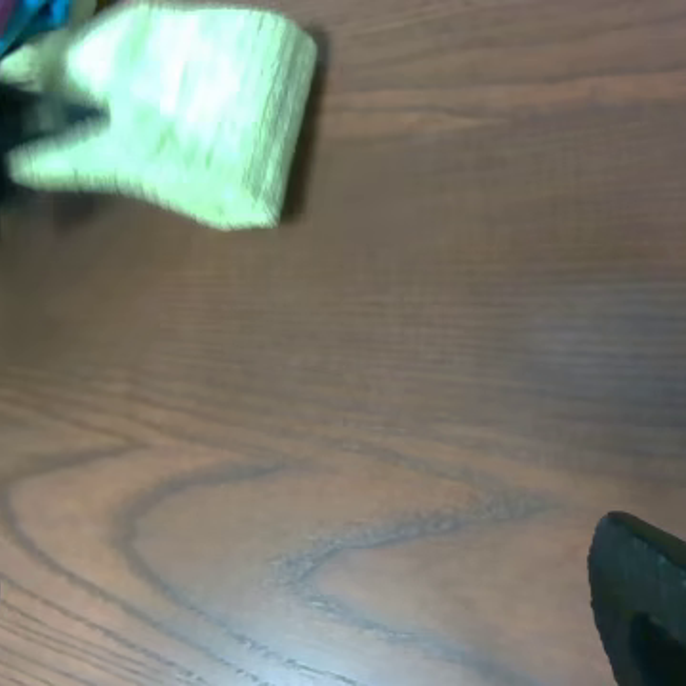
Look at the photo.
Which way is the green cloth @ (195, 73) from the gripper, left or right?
Left.

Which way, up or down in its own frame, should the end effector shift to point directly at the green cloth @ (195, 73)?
Up.

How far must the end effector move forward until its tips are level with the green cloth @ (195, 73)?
~11.9 in.

